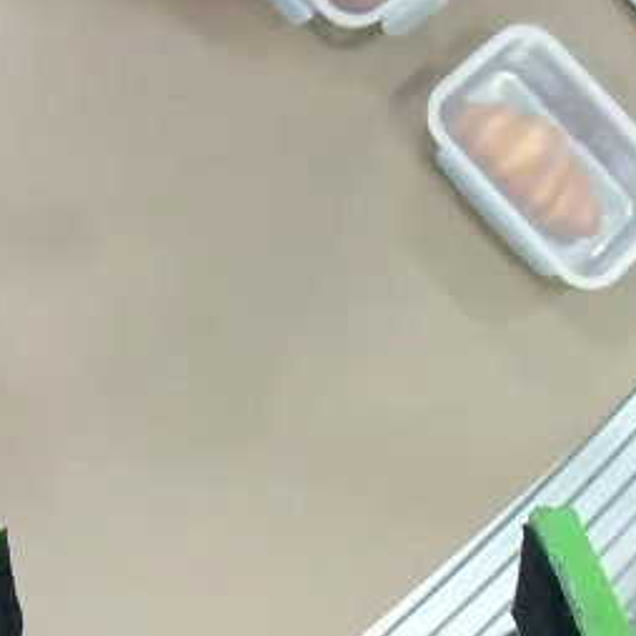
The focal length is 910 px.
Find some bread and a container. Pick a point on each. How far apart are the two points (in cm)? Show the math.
Bread: pixel (527, 156), depth: about 65.5 cm
Container: pixel (522, 73), depth: about 69.5 cm
Gap across the image: about 7.4 cm
Depth gap = 69.5 - 65.5 = 4.0 cm
Distance = sqrt(gap across the image^2 + depth gap^2) = sqrt(7.4^2 + 4.0^2) = 8.4 cm
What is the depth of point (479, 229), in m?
0.685
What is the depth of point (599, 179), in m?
0.696
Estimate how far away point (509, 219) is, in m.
0.634
